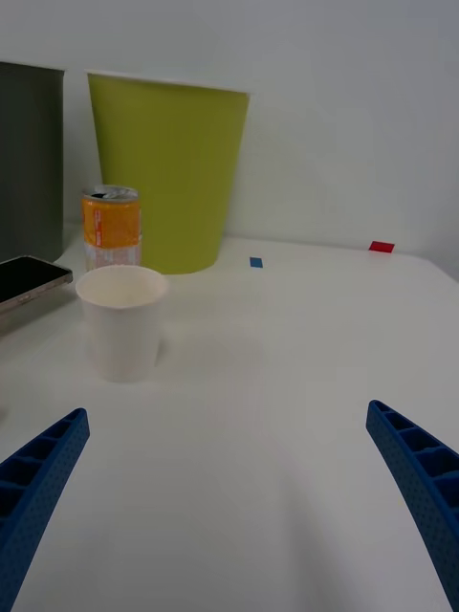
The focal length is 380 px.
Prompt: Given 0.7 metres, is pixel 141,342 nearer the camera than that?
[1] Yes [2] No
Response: 1

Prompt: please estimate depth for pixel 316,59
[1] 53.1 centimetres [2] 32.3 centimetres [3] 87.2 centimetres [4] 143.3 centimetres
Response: 1

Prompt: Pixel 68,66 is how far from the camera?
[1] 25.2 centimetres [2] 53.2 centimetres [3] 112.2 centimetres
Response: 2

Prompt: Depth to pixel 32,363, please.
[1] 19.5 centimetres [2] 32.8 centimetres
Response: 2

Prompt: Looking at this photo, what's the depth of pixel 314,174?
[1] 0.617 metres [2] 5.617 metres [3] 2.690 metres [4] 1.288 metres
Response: 1

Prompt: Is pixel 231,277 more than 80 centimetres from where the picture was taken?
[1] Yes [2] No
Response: 2

